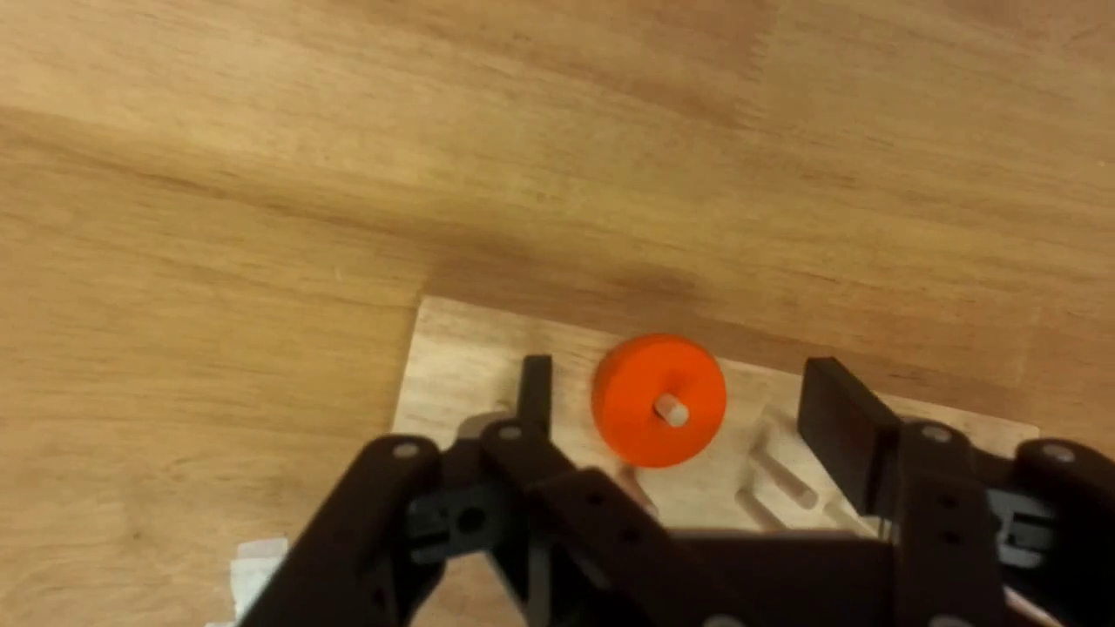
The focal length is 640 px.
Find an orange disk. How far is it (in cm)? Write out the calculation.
Pixel: (632, 395)
Edges: (596, 427), (722, 371)
Span in the image = sqrt((722 - 596)^2 + (427 - 371)^2) = 138 px
Actual span ≈ 3.6 cm
Depth = focal length * actual span / span in the image = 640 * 3.6 / 138 = 16.7 cm
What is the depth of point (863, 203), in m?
0.192
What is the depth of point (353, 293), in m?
0.163
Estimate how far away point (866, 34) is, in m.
0.180
